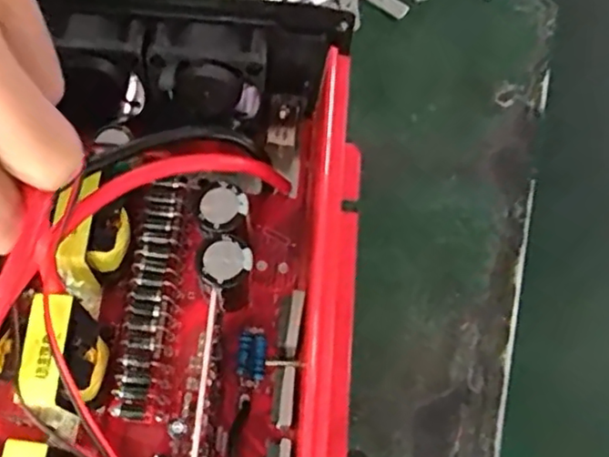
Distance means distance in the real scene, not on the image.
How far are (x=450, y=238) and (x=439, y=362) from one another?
5.1 cm

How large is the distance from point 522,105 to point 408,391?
0.135 metres

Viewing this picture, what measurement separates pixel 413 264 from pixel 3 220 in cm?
15.5

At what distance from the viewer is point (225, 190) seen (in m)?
0.193

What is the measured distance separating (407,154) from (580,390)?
40.41 inches

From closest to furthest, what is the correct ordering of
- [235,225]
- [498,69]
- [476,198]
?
[235,225]
[476,198]
[498,69]

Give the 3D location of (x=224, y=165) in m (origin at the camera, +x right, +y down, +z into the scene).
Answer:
(-0.027, -0.019, 0.197)

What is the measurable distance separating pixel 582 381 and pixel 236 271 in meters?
1.107

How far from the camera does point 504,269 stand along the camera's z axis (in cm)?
24.8

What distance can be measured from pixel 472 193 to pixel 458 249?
0.081 feet

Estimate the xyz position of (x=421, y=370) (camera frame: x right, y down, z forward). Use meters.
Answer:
(0.042, 0.053, 0.225)

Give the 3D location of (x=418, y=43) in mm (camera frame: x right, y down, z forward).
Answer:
(48, -80, 293)

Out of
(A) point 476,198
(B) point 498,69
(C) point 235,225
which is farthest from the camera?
(B) point 498,69

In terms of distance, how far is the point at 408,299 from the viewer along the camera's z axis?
238mm

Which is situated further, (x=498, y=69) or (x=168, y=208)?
(x=498, y=69)

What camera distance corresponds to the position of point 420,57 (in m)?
0.289

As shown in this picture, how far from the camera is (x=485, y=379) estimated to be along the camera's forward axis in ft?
0.738

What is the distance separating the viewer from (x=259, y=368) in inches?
7.73

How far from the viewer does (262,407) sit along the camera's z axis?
0.195 metres

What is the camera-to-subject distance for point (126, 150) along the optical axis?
0.620 feet

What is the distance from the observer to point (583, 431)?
112.2 cm

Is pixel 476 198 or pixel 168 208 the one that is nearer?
pixel 168 208
